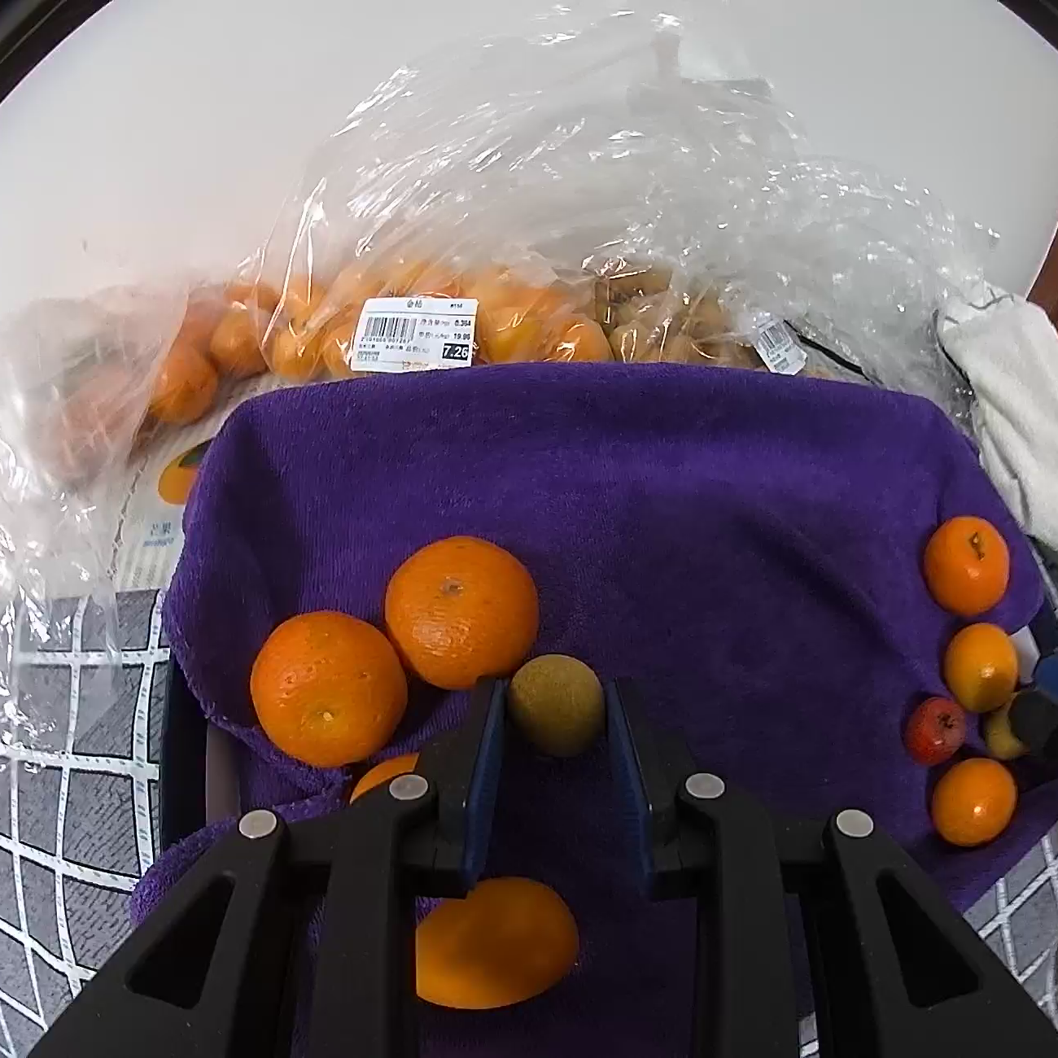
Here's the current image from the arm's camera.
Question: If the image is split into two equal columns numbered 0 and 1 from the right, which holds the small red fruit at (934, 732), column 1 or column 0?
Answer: column 0

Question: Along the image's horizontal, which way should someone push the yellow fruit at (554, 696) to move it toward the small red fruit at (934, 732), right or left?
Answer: right

